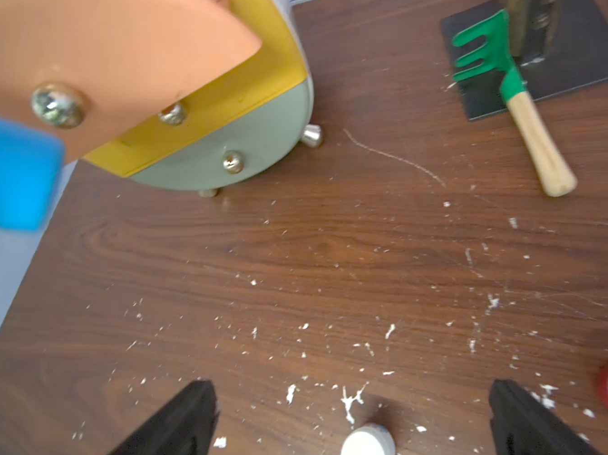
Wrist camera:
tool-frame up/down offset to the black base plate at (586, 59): up 0.09 m
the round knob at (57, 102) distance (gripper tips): 0.20 m
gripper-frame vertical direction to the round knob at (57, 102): up
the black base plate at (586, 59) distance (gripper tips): 0.37 m
